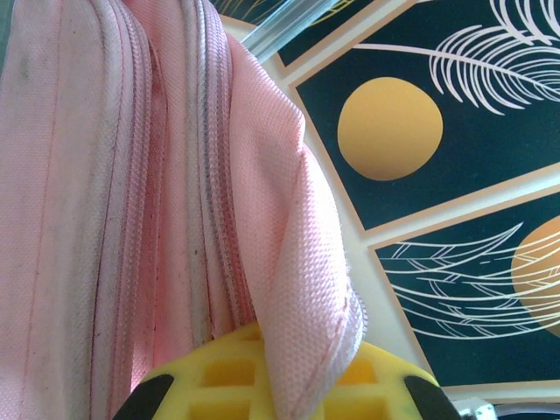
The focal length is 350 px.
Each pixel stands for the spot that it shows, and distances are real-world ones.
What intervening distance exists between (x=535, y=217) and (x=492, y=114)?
17.4cm

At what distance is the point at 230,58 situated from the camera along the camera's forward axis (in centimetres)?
9.5

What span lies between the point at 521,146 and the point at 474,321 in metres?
0.316

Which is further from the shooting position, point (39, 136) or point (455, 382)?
point (455, 382)

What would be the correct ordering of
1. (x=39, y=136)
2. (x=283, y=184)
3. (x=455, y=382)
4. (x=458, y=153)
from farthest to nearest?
(x=455, y=382) > (x=458, y=153) > (x=39, y=136) > (x=283, y=184)

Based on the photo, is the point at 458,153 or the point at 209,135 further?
the point at 458,153

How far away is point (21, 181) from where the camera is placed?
3.92 inches

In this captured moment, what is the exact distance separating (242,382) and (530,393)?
762mm

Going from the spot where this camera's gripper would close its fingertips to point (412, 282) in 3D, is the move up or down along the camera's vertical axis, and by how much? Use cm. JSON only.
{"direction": "down", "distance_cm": 10.0}

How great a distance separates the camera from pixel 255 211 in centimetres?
7.7

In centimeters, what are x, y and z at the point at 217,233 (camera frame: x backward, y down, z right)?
(-8.6, 0.5, -1.5)

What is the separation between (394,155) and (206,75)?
570 millimetres

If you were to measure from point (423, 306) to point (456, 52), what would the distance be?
1.465 ft

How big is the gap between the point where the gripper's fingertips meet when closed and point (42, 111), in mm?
95

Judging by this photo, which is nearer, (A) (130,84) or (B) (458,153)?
(A) (130,84)

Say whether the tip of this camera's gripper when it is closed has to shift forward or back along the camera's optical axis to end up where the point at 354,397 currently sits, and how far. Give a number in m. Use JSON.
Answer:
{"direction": "back", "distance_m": 0.035}

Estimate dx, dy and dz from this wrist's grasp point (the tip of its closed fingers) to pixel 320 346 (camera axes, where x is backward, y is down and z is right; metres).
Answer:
(0.035, -0.011, 0.006)

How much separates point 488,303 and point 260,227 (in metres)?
0.663

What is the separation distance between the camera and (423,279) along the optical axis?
64.6cm

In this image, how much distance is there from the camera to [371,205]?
65.8 centimetres

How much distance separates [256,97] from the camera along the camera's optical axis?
85 millimetres

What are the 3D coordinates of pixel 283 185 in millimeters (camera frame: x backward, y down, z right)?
(-76, -6, 1)

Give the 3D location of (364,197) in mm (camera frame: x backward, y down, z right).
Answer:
(-661, -28, 164)

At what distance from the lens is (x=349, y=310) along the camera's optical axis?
63 mm

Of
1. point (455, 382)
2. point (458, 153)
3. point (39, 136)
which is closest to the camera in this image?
point (39, 136)

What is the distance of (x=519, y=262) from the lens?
1.839 feet

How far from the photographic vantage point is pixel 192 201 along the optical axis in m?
0.088
